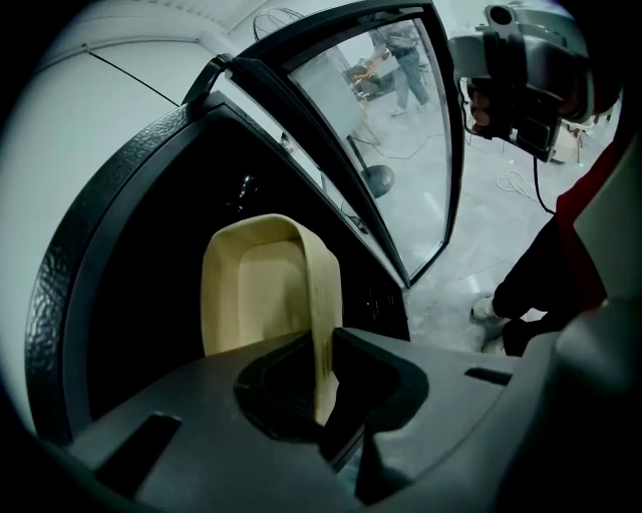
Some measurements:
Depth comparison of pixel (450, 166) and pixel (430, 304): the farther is pixel (430, 304).
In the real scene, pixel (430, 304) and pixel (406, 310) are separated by 14cm, point to point.
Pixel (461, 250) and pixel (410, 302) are 45cm apart.
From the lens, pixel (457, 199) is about 45cm away.
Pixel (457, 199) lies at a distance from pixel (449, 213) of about 10cm.
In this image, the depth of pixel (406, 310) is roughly 80cm.
